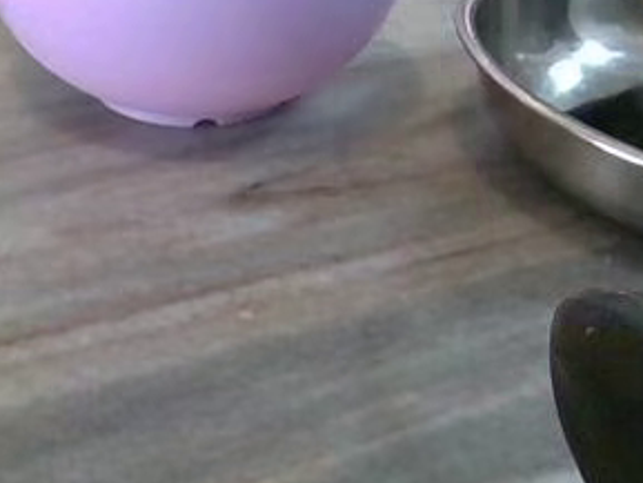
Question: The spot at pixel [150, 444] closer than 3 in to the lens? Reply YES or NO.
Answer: NO

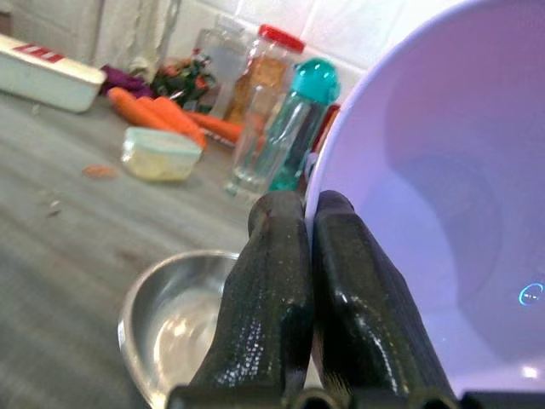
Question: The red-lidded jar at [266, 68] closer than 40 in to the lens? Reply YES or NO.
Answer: YES

